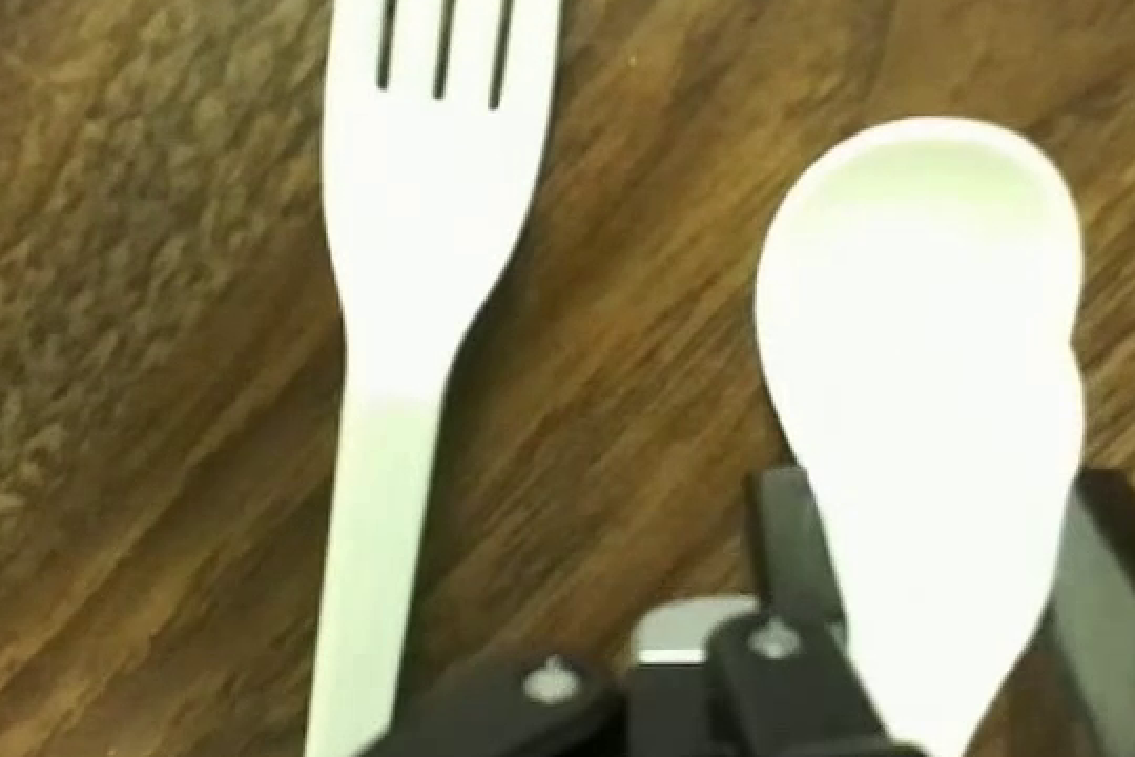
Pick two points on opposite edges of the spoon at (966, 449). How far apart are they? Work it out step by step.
Actual span ≈ 3.2 cm
Edges: (795, 451), (1081, 448)
Apparent span = sqrt((1081 - 795)^2 + (451 - 448)^2) = 286 px
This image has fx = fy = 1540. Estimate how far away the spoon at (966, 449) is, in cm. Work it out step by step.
Distance from the camera = focal length * actual span / apparent span = 1540 * 3.2 / 286 = 17.2 cm
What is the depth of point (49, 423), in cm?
18.6
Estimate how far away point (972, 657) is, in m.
0.17
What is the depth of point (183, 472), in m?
0.19
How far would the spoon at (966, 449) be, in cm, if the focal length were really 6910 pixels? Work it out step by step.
Distance from the camera = focal length * actual span / apparent span = 6910 * 3.2 / 286 = 77.3 cm
